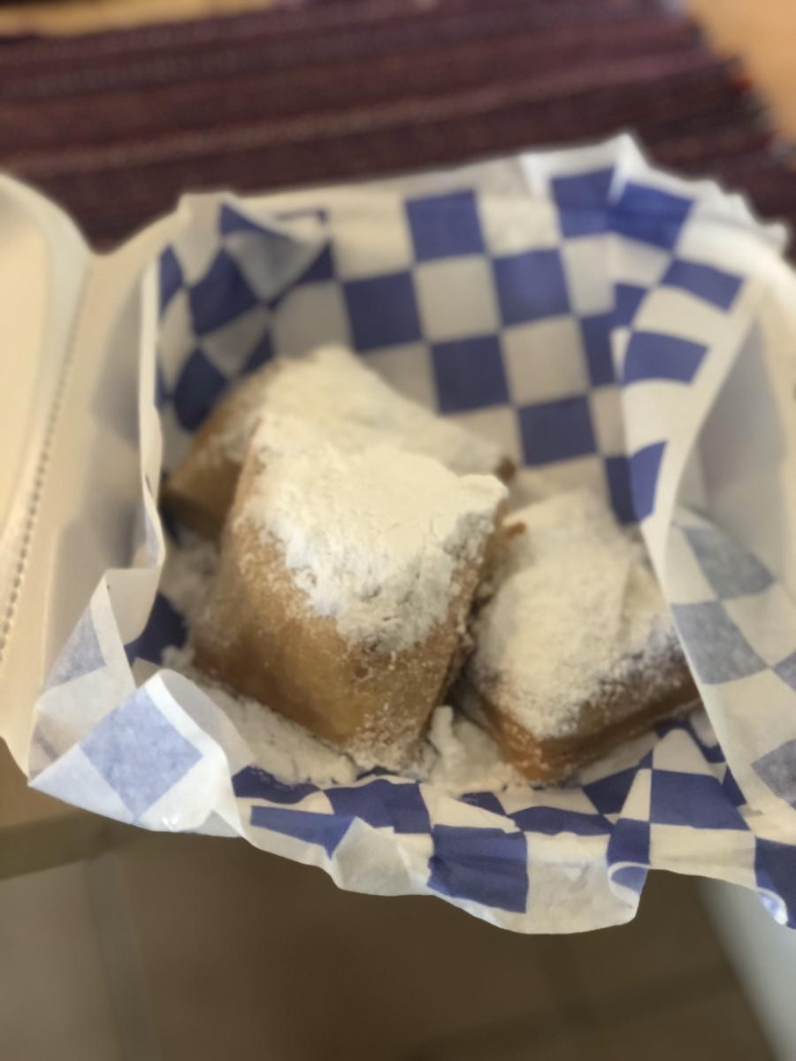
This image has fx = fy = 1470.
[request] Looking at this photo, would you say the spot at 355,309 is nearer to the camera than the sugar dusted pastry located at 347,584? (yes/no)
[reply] no
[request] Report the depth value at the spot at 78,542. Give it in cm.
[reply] 33.5
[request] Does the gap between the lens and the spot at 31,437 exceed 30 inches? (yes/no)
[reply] no
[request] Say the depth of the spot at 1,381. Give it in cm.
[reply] 35.0
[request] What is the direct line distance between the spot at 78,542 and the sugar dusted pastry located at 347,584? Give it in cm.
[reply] 6.4
